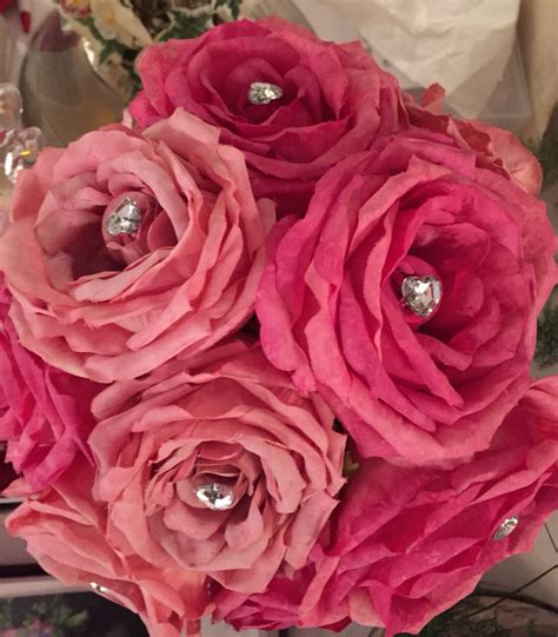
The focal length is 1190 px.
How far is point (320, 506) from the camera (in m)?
0.34
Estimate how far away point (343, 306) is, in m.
0.32
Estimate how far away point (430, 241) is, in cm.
33.5
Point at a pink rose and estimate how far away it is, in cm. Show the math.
Position in the image: (391, 333)
Endpoints: (398, 456), (424, 131)
Apparent size = sqrt((424 - 398)^2 + (456 - 131)^2) = 326 px
Real size: about 8.9 cm
Depth = focal length * real size / apparent size = 1190 * 8.9 / 326 = 32.5 cm
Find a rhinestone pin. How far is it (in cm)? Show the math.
Position in the image: (422, 294)
Endpoints: (409, 277), (432, 311)
Apparent size = sqrt((432 - 409)^2 + (311 - 277)^2) = 41 px
Real size: about 1.1 cm
Depth = focal length * real size / apparent size = 1190 * 1.1 / 41 = 31.9 cm
